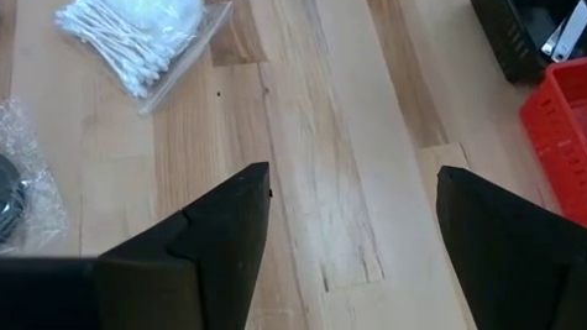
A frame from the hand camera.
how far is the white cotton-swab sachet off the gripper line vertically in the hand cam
up 18 millimeters
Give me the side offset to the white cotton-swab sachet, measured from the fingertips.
left 132 millimeters
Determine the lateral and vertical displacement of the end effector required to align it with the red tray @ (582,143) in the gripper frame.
right 155 millimeters / down 51 millimeters
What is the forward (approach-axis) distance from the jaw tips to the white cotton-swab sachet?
about 186 millimeters
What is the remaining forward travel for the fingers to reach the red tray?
about 129 millimeters
